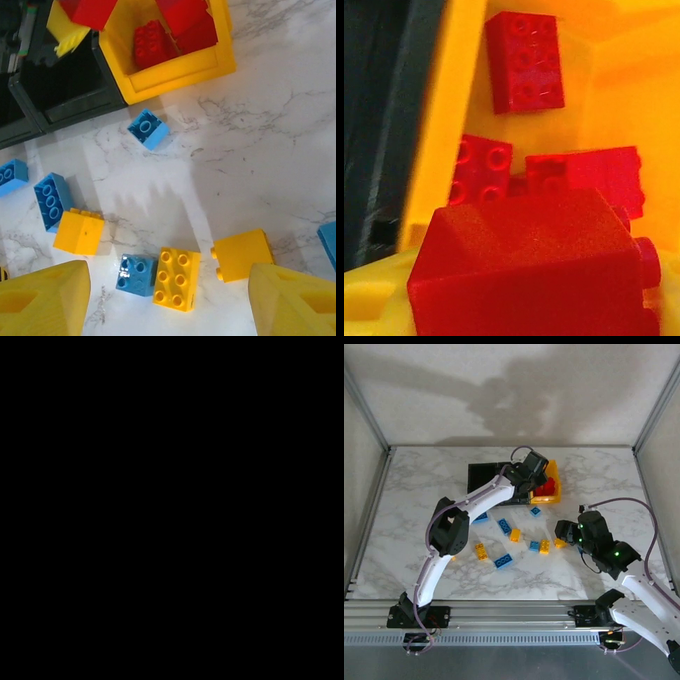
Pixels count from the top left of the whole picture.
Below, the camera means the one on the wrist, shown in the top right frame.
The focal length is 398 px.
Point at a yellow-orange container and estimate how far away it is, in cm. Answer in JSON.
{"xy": [667, 86], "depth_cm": 18.7}
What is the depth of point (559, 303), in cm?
6.7
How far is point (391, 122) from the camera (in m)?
0.106
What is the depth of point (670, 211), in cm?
17.4
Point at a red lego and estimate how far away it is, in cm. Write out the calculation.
Position in the image: (525, 294)
Edge pixels: (408, 289), (644, 289)
Size in pixels = 644 - 408 = 236 px
Real size ≈ 4.0 cm
Depth = focal length × real size / size in pixels = 398 × 4.0 / 236 = 6.7 cm
